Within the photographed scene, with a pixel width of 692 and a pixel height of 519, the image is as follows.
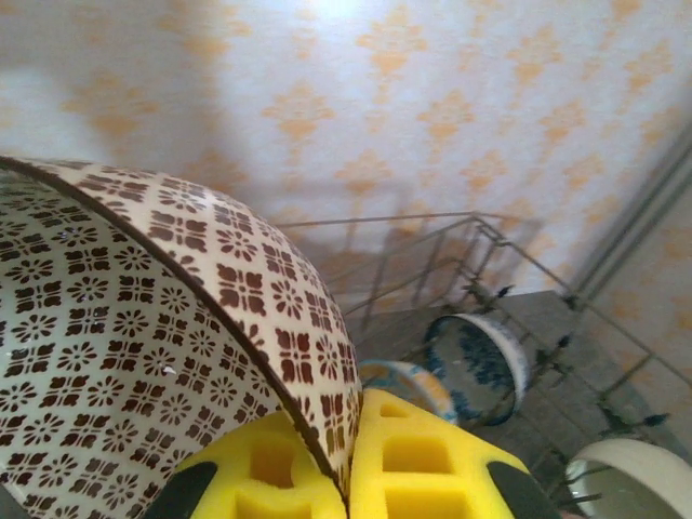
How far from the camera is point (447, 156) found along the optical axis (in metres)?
0.435

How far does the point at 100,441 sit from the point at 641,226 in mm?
662

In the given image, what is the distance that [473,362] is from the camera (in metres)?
0.468

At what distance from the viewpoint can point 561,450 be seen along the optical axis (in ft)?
1.570

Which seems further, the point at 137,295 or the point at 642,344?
the point at 642,344

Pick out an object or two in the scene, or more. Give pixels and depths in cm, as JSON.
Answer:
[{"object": "brown-patterned bowl", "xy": [140, 357], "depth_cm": 14.0}]

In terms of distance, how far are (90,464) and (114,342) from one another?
0.037m

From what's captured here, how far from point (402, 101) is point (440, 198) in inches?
5.29

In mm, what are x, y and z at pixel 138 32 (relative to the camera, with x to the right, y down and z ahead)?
(-143, -151, 284)

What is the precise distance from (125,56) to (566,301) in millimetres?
676

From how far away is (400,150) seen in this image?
16.30 inches

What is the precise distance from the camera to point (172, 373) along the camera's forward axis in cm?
14.2

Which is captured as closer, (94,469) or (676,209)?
(94,469)

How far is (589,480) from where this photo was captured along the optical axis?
1.284 ft

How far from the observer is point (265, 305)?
0.066m

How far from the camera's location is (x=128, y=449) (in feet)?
0.434

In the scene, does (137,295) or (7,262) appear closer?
(7,262)

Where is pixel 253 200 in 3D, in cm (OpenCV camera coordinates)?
(-9.3, -5.3, 40.5)
